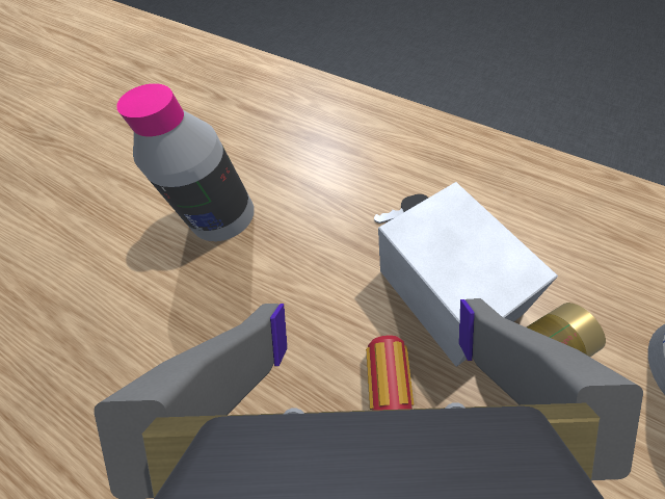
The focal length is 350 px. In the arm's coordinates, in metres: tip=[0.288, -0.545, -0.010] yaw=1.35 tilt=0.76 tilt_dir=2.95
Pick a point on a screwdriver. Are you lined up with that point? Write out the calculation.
Screwdriver: at (389, 374)
Where the gripper would land if lowered vertically: (378, 363)
Offset right in the image ≈ 0.007 m
Offset up in the image ≈ -0.007 m
Image right, in the arm's axes = (cos(yaw), sin(yaw)) = (cos(1.35), sin(1.35)) = (0.219, 0.976)
Image up, in the arm's axes = (-sin(yaw), cos(yaw)) = (-0.976, 0.219)
Move = offset right × image right + offset up × image up = 0.007 × (0.219, 0.976) + (-0.007) × (-0.976, 0.219) = (0.008, 0.005) m
New position = tip + move = (0.288, -0.545) + (0.008, 0.005) = (0.296, -0.540) m
Distance to move = √(0.008² + 0.005²) = 0.009 m
Lined up (within 0.02 m)? 0.009 < 0.02, so yes
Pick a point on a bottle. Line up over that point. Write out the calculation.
Bottle: at (186, 163)
Where the gripper would land if lowered vertically: (378, 363)
Offset right in the image ≈ -0.111 m
Offset up in the image ≈ 0.110 m
Image right, in the arm's axes = (cos(yaw), sin(yaw)) = (cos(1.35), sin(1.35)) = (0.219, 0.976)
Image up, in the arm's axes = (-sin(yaw), cos(yaw)) = (-0.976, 0.219)
Move = offset right × image right + offset up × image up = -0.111 × (0.219, 0.976) + 0.110 × (-0.976, 0.219) = (-0.132, -0.084) m
New position = tip + move = (0.288, -0.545) + (-0.132, -0.084) = (0.156, -0.629) m
Distance to move = √((-0.132)² + (-0.084)²) = 0.156 m
Lined up to begin with (within 0.02 m)? 0.156 ≥ 0.02, so no
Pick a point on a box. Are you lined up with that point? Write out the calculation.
Box: at (457, 264)
Where the gripper would land if lowered vertically: (378, 363)
Offset right in the image ≈ 0.047 m
Offset up in the image ≈ 0.044 m
Image right, in the arm's axes = (cos(yaw), sin(yaw)) = (cos(1.35), sin(1.35)) = (0.219, 0.976)
Image up, in the arm's axes = (-sin(yaw), cos(yaw)) = (-0.976, 0.219)
Move = offset right × image right + offset up × image up = 0.047 × (0.219, 0.976) + 0.044 × (-0.976, 0.219) = (-0.033, 0.056) m
New position = tip + move = (0.288, -0.545) + (-0.033, 0.056) = (0.255, -0.489) m
Distance to move = √((-0.033)² + 0.056²) = 0.065 m
Lined up (within 0.02 m)? 0.065 ≥ 0.02, so no
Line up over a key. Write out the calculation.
Key: at (404, 206)
Where the gripper would land if lowered vertically: (378, 363)
Offset right in the image ≈ 0.025 m
Offset up in the image ≈ 0.130 m
Image right, in the arm's axes = (cos(yaw), sin(yaw)) = (cos(1.35), sin(1.35)) = (0.219, 0.976)
Image up, in the arm's axes = (-sin(yaw), cos(yaw)) = (-0.976, 0.219)
Move = offset right × image right + offset up × image up = 0.025 × (0.219, 0.976) + 0.130 × (-0.976, 0.219) = (-0.121, 0.053) m
New position = tip + move = (0.288, -0.545) + (-0.121, 0.053) = (0.167, -0.492) m
Distance to move = √((-0.121)² + 0.053²) = 0.132 m
Lined up to begin with (within 0.02 m)? 0.132 ≥ 0.02, so no
